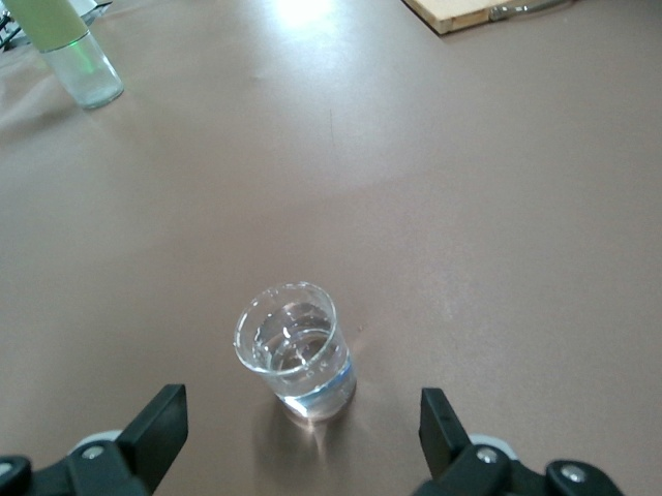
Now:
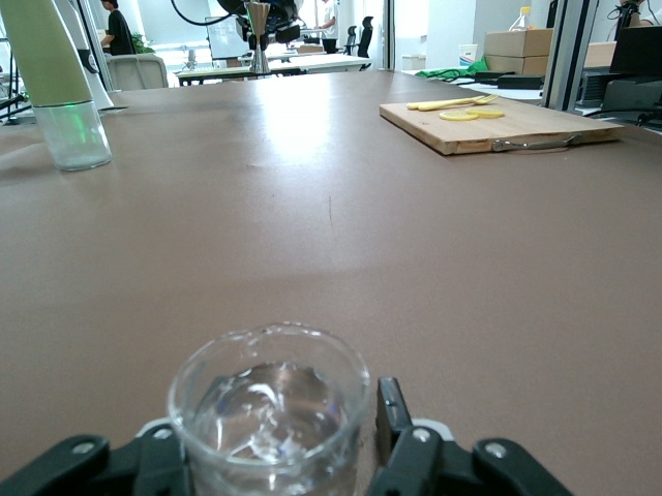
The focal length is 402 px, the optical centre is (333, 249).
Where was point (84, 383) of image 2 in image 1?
[181, 307]
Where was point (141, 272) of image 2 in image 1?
[190, 213]
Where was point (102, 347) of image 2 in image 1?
[184, 280]
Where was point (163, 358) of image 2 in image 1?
[227, 283]
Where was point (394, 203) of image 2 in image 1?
[389, 109]
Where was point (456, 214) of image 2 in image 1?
[444, 115]
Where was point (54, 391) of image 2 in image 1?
[165, 314]
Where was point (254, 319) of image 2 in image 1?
[284, 245]
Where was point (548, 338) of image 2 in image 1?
[499, 237]
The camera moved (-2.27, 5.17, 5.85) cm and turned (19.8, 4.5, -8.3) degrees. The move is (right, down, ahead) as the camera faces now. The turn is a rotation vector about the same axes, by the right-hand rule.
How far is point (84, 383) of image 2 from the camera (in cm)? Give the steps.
In image 1: (181, 307)
Lens distortion: small
Without the rotation = (181, 307) rotated by (-19.8, -4.5, 8.3) degrees = (105, 437)
Shift in y = 437 - 383 = 54 px
Pixels from centre = 437 - 249 = 188 px
Depth = (focal length · move down - pixels from centre · move ahead) / shift = (402 · 5.17 - 188 · 5.85) / 54 = (2078.34 - 1099.8) / 54 = 978.54 / 54 = 18.1 cm
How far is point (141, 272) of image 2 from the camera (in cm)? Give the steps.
In image 1: (190, 213)
Lens distortion: small
Without the rotation = (190, 213) rotated by (-19.8, -4.5, 8.3) degrees = (146, 331)
Shift in y = 331 - 272 = 59 px
Pixels from centre = 331 - 249 = 82 px
Depth = (focal length · move down - pixels from centre · move ahead) / shift = (402 · 5.17 - 82 · 5.85) / 59 = (2078.34 - 479.7) / 59 = 1598.64 / 59 = 27.1 cm
